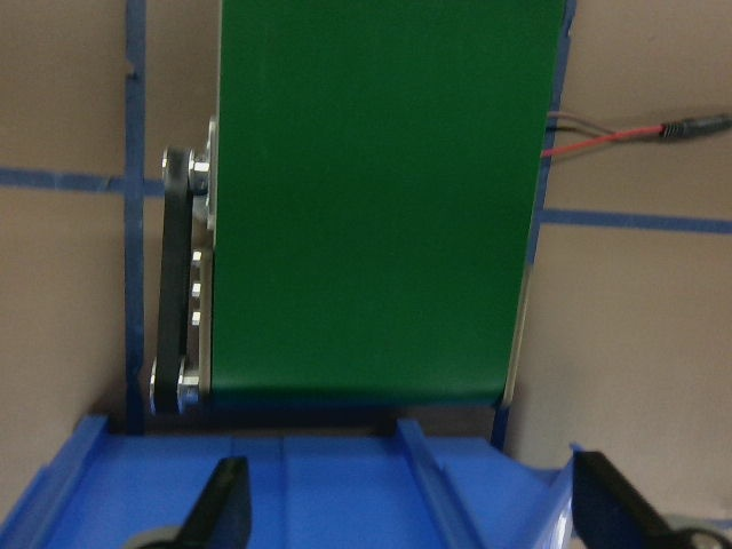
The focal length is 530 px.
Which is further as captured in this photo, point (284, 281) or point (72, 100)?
point (72, 100)

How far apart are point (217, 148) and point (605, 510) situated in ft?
0.624

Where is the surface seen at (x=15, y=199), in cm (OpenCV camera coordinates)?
(-18.9, -4.0, 28.4)

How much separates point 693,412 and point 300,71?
36.8 cm

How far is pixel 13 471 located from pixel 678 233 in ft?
1.467

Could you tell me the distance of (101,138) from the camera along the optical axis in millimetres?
284

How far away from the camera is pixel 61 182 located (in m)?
0.286

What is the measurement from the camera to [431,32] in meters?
0.230

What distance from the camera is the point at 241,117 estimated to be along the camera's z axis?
0.224m

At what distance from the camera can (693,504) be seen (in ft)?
1.353

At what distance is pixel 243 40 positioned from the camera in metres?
0.217

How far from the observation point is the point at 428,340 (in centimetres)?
26.3

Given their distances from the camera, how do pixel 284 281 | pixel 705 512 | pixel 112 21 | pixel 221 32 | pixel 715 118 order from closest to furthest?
pixel 221 32 < pixel 284 281 < pixel 112 21 < pixel 715 118 < pixel 705 512

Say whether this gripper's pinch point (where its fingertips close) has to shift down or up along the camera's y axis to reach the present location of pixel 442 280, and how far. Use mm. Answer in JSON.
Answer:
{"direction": "up", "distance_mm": 55}

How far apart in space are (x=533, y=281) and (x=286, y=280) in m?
0.177

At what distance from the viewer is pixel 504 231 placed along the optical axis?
255mm

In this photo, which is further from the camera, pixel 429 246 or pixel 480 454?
pixel 480 454

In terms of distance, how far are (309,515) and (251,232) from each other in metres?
0.142

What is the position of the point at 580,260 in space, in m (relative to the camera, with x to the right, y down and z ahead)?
(0.139, -0.009, 0.348)

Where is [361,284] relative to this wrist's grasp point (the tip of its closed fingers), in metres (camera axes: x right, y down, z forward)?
(-0.015, -0.053, 0.091)

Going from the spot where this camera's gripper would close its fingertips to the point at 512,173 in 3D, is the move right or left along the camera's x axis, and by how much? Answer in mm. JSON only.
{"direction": "right", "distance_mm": 56}

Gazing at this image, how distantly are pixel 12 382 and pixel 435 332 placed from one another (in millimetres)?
245

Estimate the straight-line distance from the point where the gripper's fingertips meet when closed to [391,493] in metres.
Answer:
0.140

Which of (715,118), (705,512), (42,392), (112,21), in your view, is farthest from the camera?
(705,512)

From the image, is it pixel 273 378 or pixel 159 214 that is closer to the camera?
pixel 273 378

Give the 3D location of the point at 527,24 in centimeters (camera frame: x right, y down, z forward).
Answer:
(7.0, -11.1, 23.5)

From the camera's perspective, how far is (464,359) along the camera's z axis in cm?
26.8
